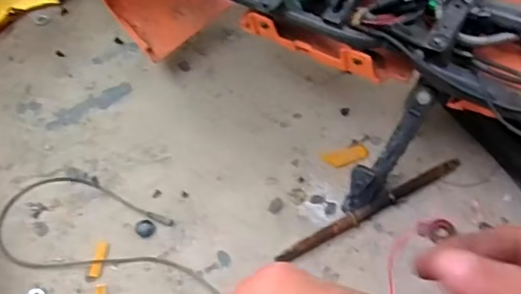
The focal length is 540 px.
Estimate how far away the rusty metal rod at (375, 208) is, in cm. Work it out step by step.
Opposite edges: (279, 260), (457, 159)
True size ≈ 27.0 cm
Size in pixels = √((457 - 279)² + (260 - 159)²) = 205 px
Distance from the camera = focal length · true size / size in pixels = 540 · 27.0 / 205 = 71.1 cm
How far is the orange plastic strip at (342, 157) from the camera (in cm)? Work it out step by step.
Opposite edges: (324, 162), (367, 150)
True size ≈ 6.4 cm
Size in pixels = √((367 - 324)² + (162 - 150)²) = 45 px
Distance from the camera = focal length · true size / size in pixels = 540 · 6.4 / 45 = 76.8 cm
